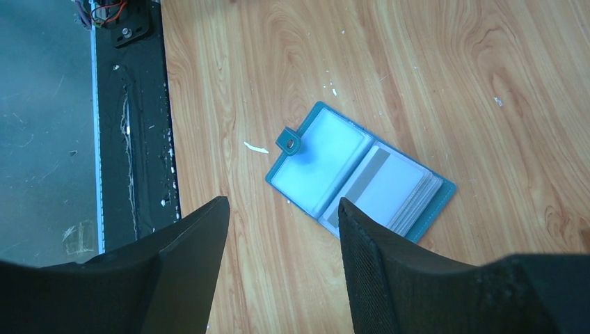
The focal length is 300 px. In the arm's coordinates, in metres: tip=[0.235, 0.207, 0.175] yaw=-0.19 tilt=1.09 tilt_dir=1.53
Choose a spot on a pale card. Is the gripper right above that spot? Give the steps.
Pale card: pixel (389, 188)
Spot straight below the gripper: (333, 215)
Offset right in the picture ≈ 0.055 m
Offset up in the picture ≈ 0.023 m
Picture right, in the arm's axes = (cos(yaw), sin(yaw)) = (cos(-0.19), sin(-0.19)) = (0.982, -0.189)
Picture up, in the arm's axes = (-sin(yaw), cos(yaw)) = (0.189, 0.982)
Move = offset right × picture right + offset up × picture up = 0.055 × (0.982, -0.189) + 0.023 × (0.189, 0.982) = (0.058, 0.012) m
Goal = tip + move = (0.235, 0.207) + (0.058, 0.012) = (0.293, 0.219) m
Length of the move = √(0.058² + 0.012²) = 0.059 m
Lined up (within 0.02 m)? 0.059 ≥ 0.02, so no
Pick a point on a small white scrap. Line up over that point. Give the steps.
Small white scrap: pixel (255, 148)
Spot straight below the gripper: (333, 215)
Offset right in the picture ≈ -0.087 m
Offset up in the picture ≈ 0.077 m
Picture right, in the arm's axes = (cos(yaw), sin(yaw)) = (cos(-0.19), sin(-0.19)) = (0.982, -0.189)
Picture up, in the arm's axes = (-sin(yaw), cos(yaw)) = (0.189, 0.982)
Move = offset right × picture right + offset up × picture up = -0.087 × (0.982, -0.189) + 0.077 × (0.189, 0.982) = (-0.071, 0.092) m
Goal = tip + move = (0.235, 0.207) + (-0.071, 0.092) = (0.164, 0.299) m
Length of the move = √((-0.071)² + 0.092²) = 0.116 m
Lined up before moving (within 0.02 m)? 0.116 ≥ 0.02, so no
